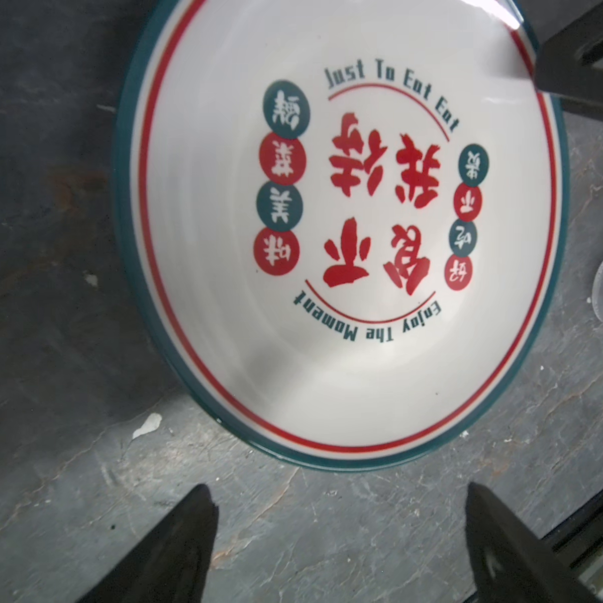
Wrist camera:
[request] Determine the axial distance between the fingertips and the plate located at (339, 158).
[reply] 0.09 m.
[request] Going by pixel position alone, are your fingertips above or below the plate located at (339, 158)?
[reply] Below.
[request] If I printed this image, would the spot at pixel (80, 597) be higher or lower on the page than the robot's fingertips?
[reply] Lower.
